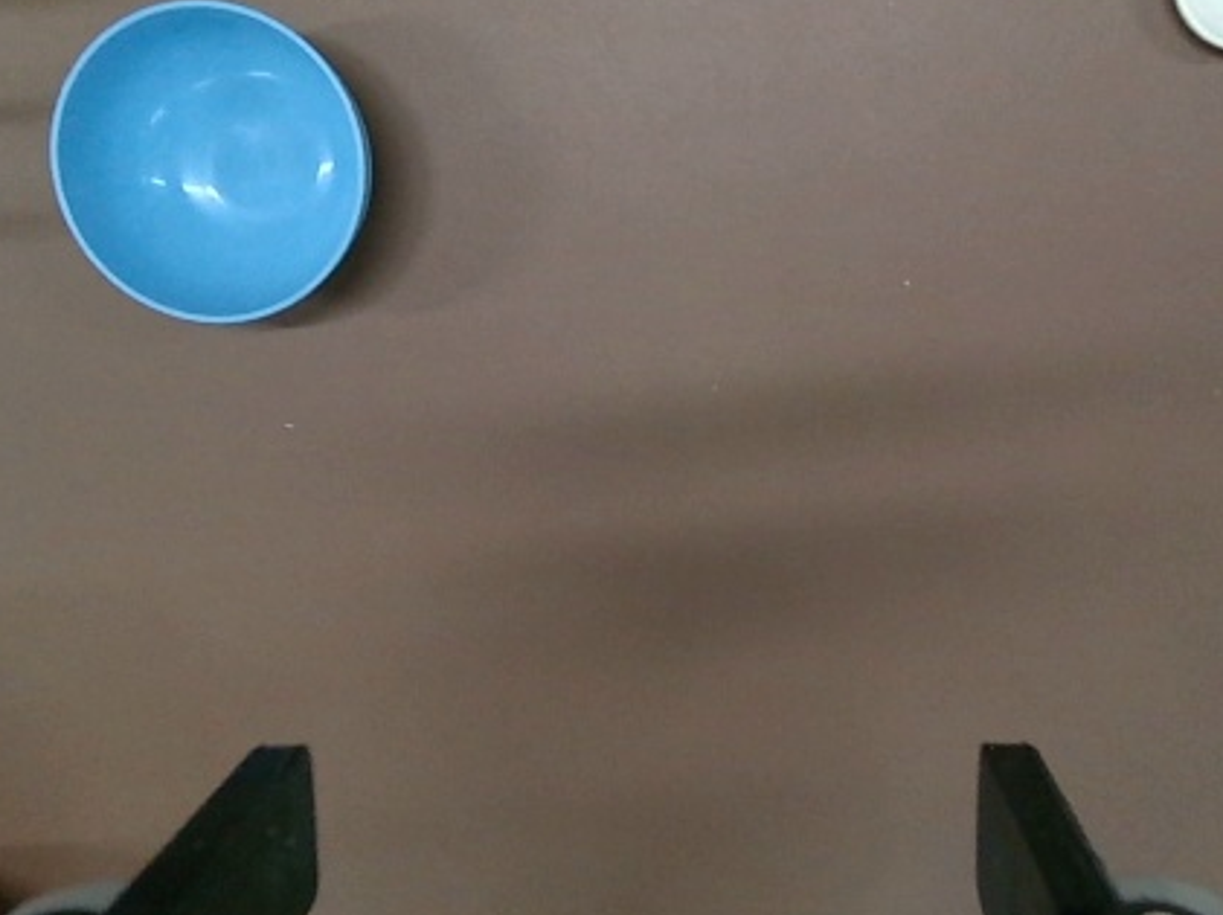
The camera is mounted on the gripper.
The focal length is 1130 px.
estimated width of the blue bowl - 133 millimetres
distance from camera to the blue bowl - 509 millimetres
